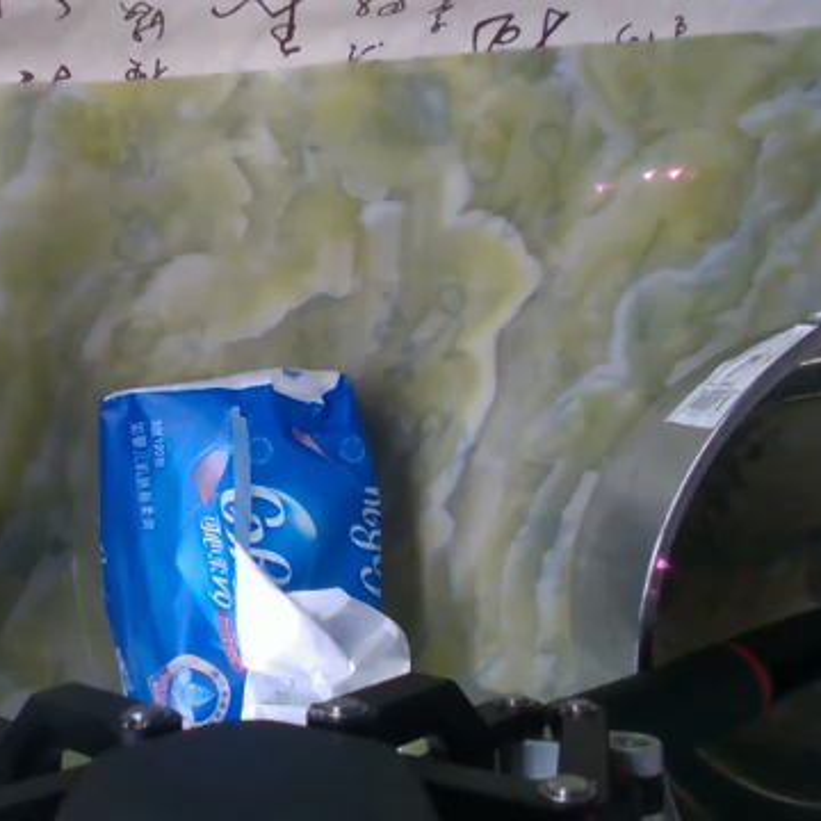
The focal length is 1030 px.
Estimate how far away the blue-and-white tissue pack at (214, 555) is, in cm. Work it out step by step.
True span: about 11.1 cm
Endpoints: (103, 577), (383, 524)
Apparent span = sqrt((383 - 103)^2 + (577 - 524)^2) = 285 px
Depth = focal length * true span / apparent span = 1030 * 11.1 / 285 = 40.1 cm
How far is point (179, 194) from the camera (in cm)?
42.3
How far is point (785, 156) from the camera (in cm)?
42.7
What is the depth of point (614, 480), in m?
0.372
